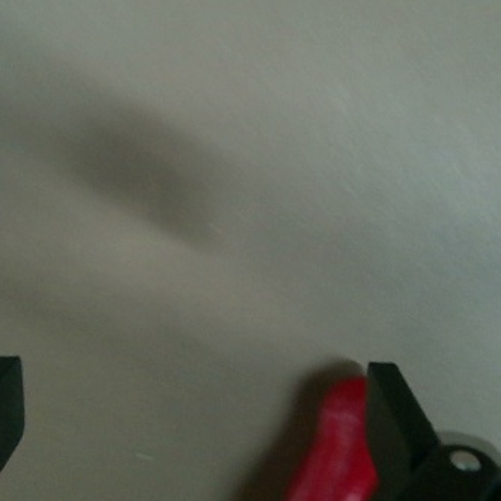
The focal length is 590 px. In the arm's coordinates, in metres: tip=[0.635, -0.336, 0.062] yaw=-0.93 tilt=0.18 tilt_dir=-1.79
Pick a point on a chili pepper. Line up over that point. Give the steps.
Chili pepper: pixel (336, 471)
Spot straight below the gripper: (185, 298)
Gap right in the picture ≈ 0.058 m
Gap up in the picture ≈ -0.073 m
Picture right, in the arm's axes = (cos(yaw), sin(yaw)) = (cos(-0.93), sin(-0.93)) = (0.598, -0.802)
Picture up, in the arm's axes = (-sin(yaw), cos(yaw)) = (0.802, 0.598)
Move = gap right · picture right + gap up · picture up = 0.058 · (0.598, -0.802) + (-0.073) · (0.802, 0.598) = (-0.024, -0.090) m
New position = tip + move = (0.635, -0.336) + (-0.024, -0.090) = (0.611, -0.426) m
Length of the move = √((-0.024)² + (-0.090)²) = 0.093 m
Lined up already (within 0.02 m)? 0.093 ≥ 0.02, so no
